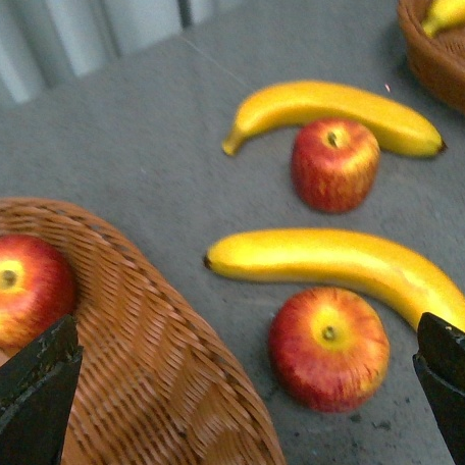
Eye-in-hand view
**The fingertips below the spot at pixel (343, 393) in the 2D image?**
no

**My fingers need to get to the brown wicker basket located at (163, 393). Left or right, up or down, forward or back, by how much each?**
left 33 mm, down 145 mm, forward 94 mm

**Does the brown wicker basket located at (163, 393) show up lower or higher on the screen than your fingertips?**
lower

